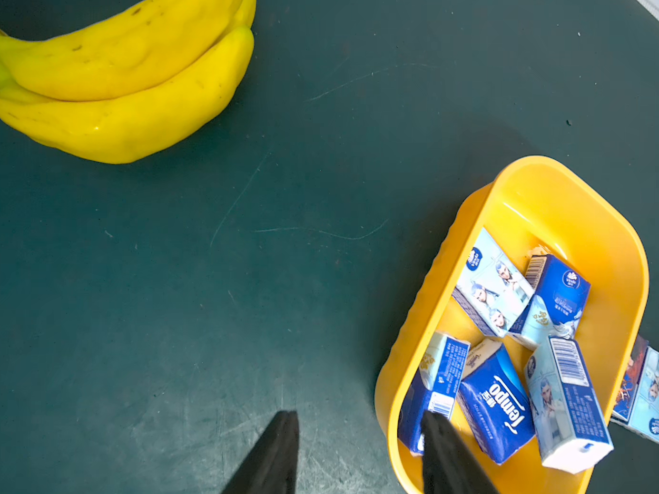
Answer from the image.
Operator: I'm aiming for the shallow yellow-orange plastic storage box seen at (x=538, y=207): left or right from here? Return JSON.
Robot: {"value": "right"}
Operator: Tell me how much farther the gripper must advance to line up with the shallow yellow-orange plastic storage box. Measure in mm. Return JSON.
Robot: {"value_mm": 212}
